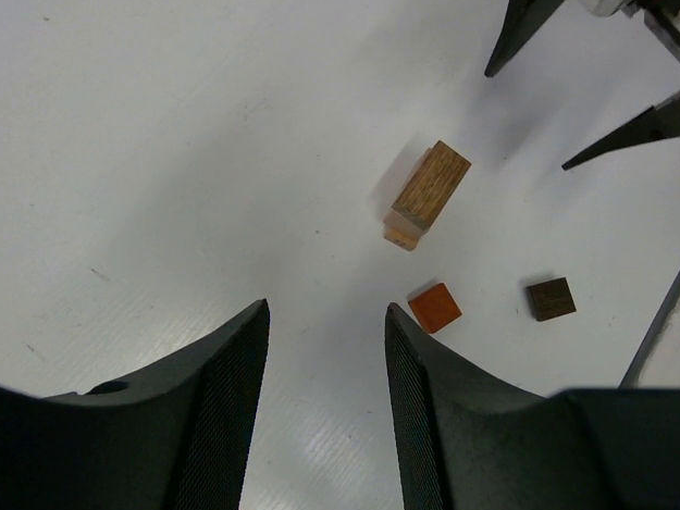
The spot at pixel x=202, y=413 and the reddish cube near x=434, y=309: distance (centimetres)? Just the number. 26.5
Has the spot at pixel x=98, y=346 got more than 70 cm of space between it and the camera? No.
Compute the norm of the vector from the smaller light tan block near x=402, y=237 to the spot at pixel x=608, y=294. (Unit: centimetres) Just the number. 19.9
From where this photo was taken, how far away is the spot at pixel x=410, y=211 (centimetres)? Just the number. 29.1
